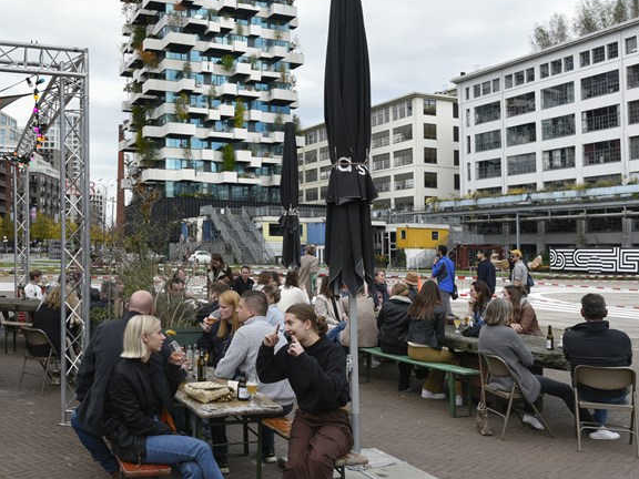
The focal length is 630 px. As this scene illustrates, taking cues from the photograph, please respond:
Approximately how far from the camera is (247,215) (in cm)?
5577

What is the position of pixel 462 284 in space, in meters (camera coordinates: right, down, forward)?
(7.05, 2.25, 32.57)

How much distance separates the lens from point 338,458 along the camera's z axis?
4.56m

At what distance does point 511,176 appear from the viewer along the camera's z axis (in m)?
64.3

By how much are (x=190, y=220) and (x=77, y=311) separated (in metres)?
47.6

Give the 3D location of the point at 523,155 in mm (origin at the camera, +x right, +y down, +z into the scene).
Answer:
(19420, -8067, 63425)

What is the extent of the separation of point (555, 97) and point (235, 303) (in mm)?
60328

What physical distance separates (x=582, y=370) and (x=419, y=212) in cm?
4950

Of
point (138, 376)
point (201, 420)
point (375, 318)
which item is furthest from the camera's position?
point (375, 318)

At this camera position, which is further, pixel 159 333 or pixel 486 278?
pixel 486 278

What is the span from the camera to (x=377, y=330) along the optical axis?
9.60 metres

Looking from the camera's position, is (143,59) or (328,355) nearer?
(328,355)

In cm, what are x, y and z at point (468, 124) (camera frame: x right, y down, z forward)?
(1564, -1217, 6915)

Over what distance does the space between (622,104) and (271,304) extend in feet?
177

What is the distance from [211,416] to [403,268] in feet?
147

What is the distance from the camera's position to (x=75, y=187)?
8190mm

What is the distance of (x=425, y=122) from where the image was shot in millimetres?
74791

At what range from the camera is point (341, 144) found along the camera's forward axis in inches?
220

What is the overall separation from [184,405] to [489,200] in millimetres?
48794

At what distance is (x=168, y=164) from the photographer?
63997 millimetres

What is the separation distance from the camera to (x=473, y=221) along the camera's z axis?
55.9 metres

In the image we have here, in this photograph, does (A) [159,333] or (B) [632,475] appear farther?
(B) [632,475]

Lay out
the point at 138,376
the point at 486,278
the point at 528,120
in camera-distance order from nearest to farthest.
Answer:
the point at 138,376 → the point at 486,278 → the point at 528,120
